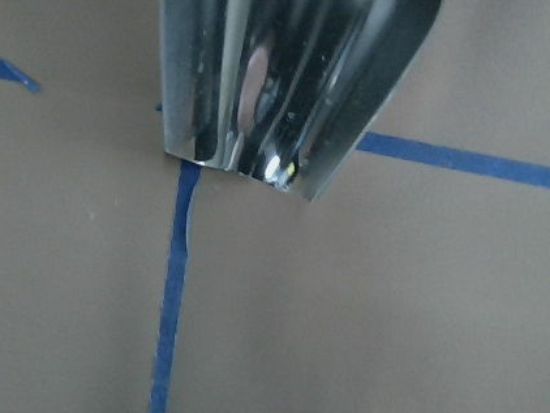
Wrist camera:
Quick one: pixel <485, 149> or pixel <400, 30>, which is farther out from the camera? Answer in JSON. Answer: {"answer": "pixel <485, 149>"}
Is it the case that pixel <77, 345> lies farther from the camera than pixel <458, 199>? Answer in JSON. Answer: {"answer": true}
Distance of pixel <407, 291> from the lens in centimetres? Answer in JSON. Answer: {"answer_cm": 30.0}
